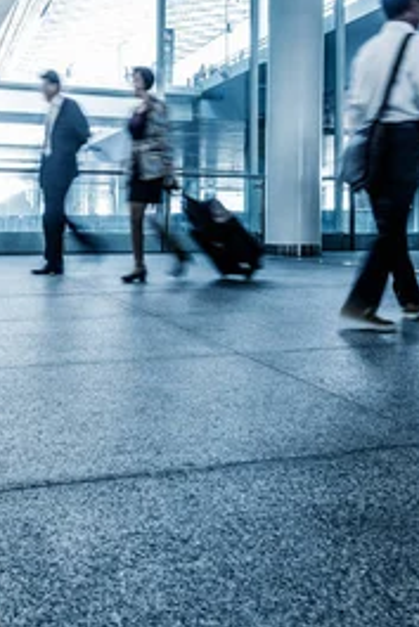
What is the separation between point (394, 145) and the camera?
4142 millimetres

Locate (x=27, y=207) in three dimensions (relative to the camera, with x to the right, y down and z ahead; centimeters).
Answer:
(-295, -173, 1167)

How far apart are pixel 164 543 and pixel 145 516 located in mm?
126

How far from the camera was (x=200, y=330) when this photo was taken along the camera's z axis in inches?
162

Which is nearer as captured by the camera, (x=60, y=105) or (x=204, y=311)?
(x=204, y=311)

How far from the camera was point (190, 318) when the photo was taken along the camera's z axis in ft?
15.0

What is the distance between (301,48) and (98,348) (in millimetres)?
8027

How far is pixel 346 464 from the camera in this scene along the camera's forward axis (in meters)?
1.96

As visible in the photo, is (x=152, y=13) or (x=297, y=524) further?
(x=152, y=13)

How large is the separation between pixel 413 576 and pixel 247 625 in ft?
1.16

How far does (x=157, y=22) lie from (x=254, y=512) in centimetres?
1167

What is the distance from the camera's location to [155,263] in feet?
30.7

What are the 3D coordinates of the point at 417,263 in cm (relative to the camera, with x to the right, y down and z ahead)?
(282, -71, 1049)

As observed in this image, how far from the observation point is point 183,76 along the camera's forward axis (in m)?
17.4

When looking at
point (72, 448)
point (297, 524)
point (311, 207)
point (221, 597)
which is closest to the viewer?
point (221, 597)

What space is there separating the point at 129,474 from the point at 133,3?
18.7m

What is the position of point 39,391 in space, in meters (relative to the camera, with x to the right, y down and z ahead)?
(-0.62, 0.28, 2.66)

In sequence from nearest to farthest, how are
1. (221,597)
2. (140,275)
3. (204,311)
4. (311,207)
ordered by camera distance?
(221,597) < (204,311) < (140,275) < (311,207)

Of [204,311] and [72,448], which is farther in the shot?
[204,311]

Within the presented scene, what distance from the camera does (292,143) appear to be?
10429 mm

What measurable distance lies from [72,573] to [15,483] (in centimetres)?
48

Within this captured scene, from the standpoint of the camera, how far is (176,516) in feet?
5.19

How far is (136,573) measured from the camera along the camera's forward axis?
4.35ft
